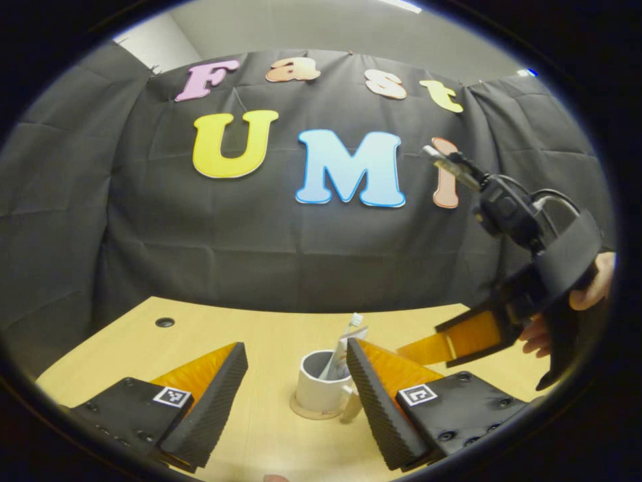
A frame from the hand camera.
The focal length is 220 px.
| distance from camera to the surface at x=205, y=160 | 70.5 centimetres |
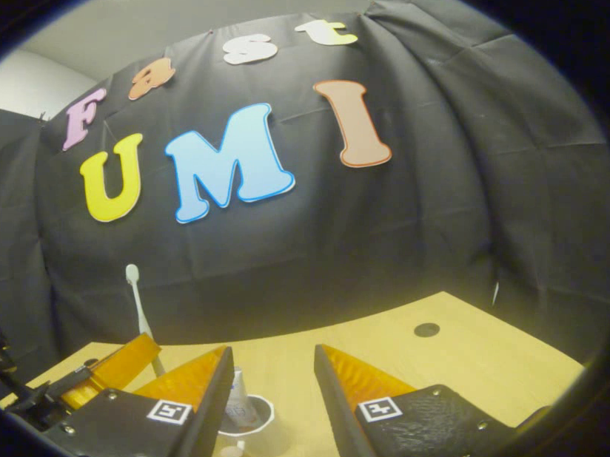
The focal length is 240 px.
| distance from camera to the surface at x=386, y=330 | 42.6 centimetres |
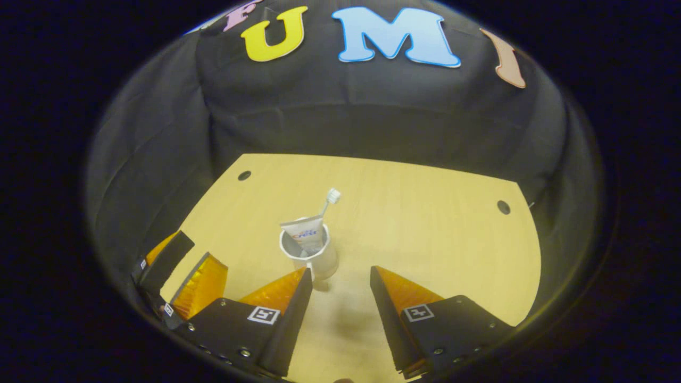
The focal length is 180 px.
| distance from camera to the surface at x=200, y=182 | 74.9 centimetres |
